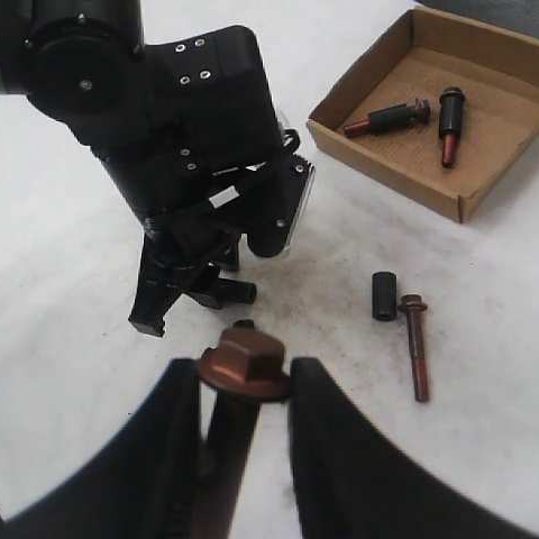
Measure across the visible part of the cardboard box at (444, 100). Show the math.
True size ≈ 15.9 cm
Edge pixels: (378, 179), (503, 30)
Apparent size = sqrt((503 - 378)^2 + (179 - 30)^2) = 194 px
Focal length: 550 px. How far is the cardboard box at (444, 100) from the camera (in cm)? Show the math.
Distance = focal length * true size / apparent size = 550 * 15.9 / 194 = 45.1 cm
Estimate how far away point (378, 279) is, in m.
0.417
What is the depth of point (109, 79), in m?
0.262
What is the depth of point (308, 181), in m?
0.351
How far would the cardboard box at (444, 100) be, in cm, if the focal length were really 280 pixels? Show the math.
Distance = focal length * true size / apparent size = 280 * 15.9 / 194 = 22.9 cm
